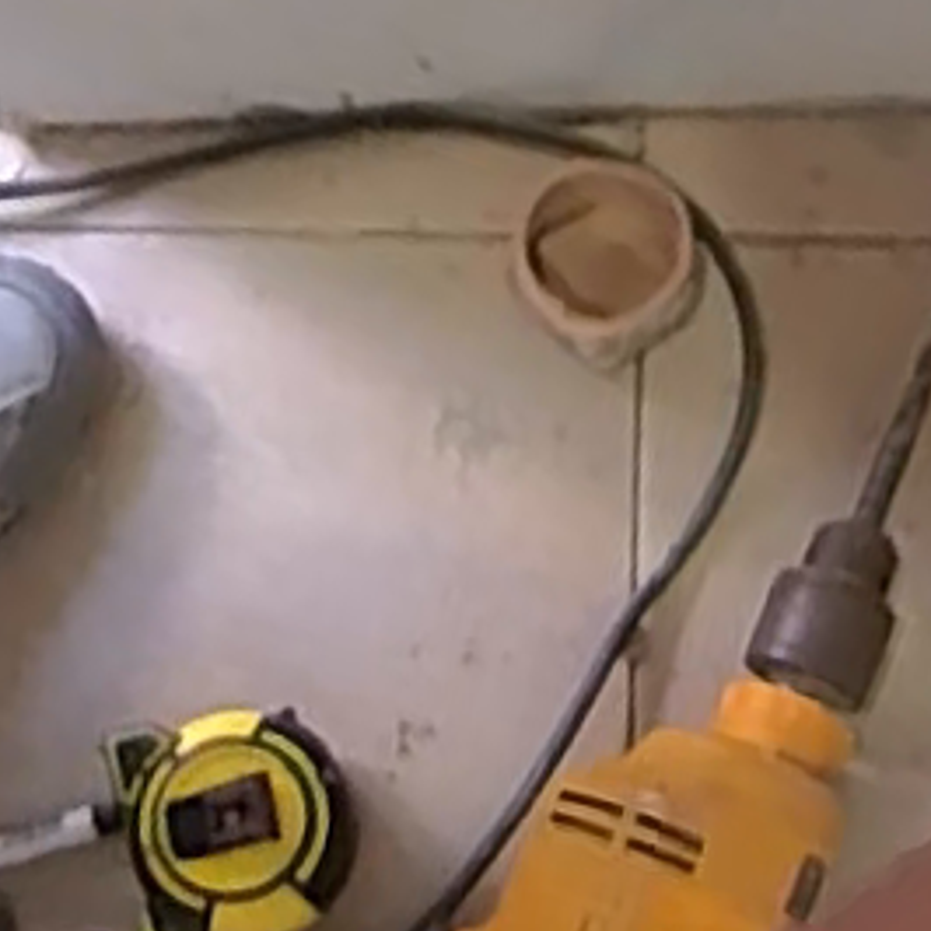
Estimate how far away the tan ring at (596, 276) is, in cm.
67.7
